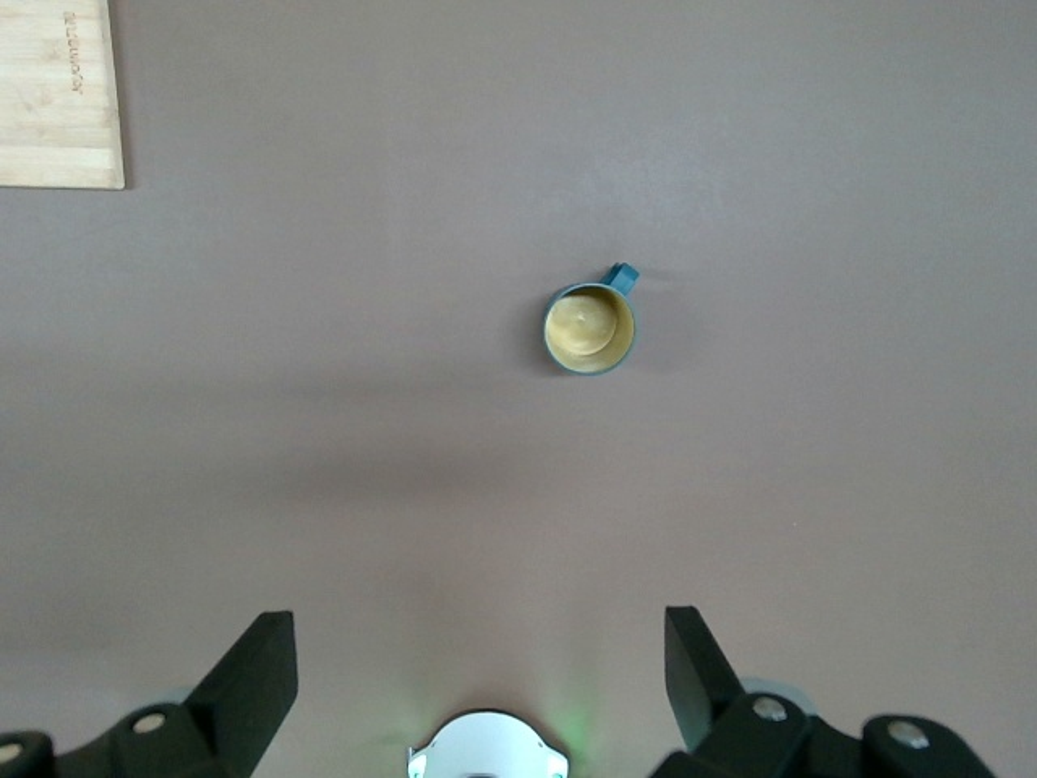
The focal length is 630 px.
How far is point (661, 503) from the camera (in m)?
0.679
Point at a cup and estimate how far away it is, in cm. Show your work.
Location: (588, 320)
Edges: (587, 375), (592, 283)
Span in the image = sqrt((592 - 587)^2 + (375 - 283)^2) = 92 px
Real span: about 9.2 cm
Depth = focal length * real span / span in the image = 630 * 9.2 / 92 = 63.0 cm
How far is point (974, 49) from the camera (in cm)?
58.3
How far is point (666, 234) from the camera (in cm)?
62.3
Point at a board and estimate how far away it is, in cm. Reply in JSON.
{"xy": [59, 101], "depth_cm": 59.6}
